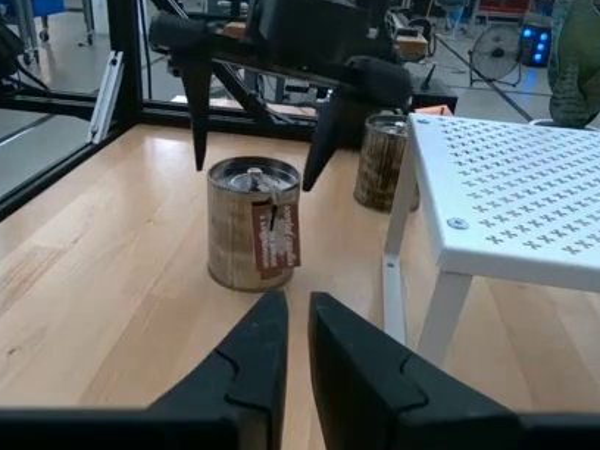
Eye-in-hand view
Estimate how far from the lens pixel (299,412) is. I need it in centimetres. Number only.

29.2

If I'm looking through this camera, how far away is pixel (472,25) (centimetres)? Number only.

417.7

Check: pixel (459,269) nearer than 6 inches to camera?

No

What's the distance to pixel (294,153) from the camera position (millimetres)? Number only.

678

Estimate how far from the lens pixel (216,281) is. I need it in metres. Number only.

0.400

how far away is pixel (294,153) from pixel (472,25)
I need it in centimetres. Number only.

410.4

